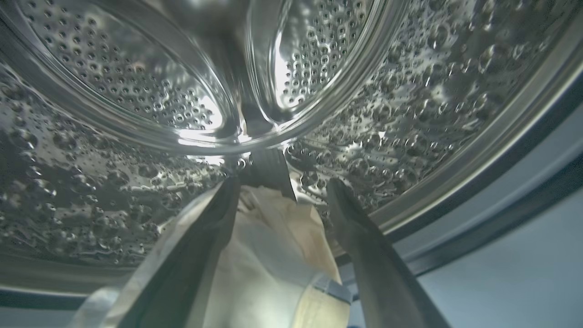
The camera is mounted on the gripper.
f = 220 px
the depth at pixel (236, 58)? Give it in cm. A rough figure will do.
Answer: 32
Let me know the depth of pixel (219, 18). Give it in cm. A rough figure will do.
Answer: 28
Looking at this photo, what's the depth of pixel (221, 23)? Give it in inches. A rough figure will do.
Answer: 11
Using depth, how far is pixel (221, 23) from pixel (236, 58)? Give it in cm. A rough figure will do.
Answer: 5
